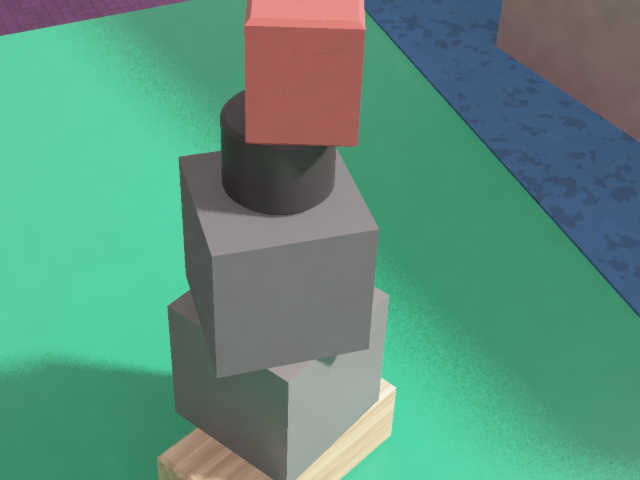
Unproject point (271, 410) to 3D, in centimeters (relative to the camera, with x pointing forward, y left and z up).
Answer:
(31.2, 1.4, -4.8)

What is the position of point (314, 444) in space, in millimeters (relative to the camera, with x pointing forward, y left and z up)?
(331, 2, -61)

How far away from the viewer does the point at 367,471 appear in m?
0.368

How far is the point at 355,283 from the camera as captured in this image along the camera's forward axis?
0.957 ft

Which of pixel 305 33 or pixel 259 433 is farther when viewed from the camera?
pixel 259 433

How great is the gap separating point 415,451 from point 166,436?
85 mm

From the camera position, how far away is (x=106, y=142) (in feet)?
1.666

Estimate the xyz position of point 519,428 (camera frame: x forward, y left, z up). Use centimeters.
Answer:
(38.4, -6.9, -6.5)

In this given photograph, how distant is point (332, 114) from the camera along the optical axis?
0.263m

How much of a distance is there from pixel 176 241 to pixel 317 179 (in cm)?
18.5

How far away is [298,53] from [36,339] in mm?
203

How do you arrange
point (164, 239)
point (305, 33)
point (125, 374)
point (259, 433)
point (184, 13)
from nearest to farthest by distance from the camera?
point (305, 33) < point (259, 433) < point (125, 374) < point (164, 239) < point (184, 13)

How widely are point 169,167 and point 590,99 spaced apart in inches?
8.13

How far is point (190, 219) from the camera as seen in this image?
30.0 cm

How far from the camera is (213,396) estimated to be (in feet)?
1.081

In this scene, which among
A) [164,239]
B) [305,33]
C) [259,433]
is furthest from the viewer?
[164,239]

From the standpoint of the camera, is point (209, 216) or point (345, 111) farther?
point (209, 216)

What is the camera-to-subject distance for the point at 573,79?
0.543 metres

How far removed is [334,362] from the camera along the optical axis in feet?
1.040

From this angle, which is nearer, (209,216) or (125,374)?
(209,216)

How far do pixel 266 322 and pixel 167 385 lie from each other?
0.114 metres

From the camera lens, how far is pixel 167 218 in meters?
0.467

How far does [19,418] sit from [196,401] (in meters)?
0.079
